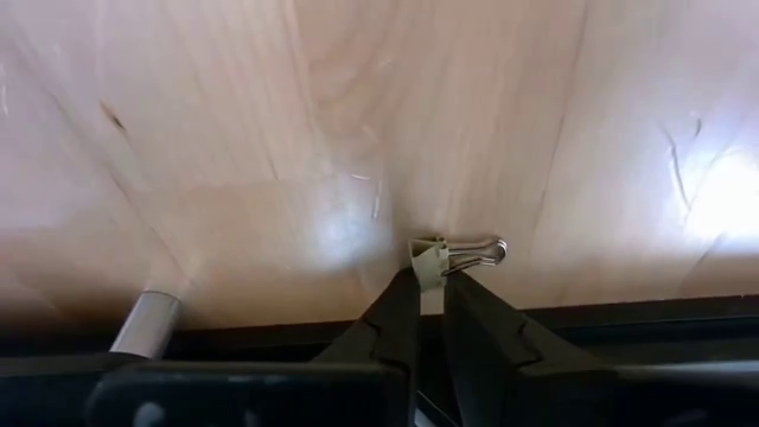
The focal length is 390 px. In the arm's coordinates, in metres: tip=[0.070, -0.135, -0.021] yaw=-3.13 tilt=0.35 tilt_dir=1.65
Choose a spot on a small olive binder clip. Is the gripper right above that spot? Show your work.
Small olive binder clip: at (432, 254)
Going straight down, the gripper lands at: (418, 285)
Gap right in the image ≈ 0.002 m
Gap up in the image ≈ 0.016 m
Image right, in the arm's axes = (cos(yaw), sin(yaw)) = (cos(-3.13), sin(-3.13)) = (-1.000, -0.012)
Image up, in the arm's axes = (-sin(yaw), cos(yaw)) = (0.012, -1.000)
Move = gap right × image right + gap up × image up = 0.002 × (-1.000, -0.012) + 0.016 × (0.012, -1.000) = (-0.002, -0.016) m
Target = tip + move = (0.070, -0.135) + (-0.002, -0.016) = (0.068, -0.151) m
Distance to move = √((-0.002)² + (-0.016)²) = 0.016 m
Lined up (within 0.02 m)? 0.016 < 0.02, so yes
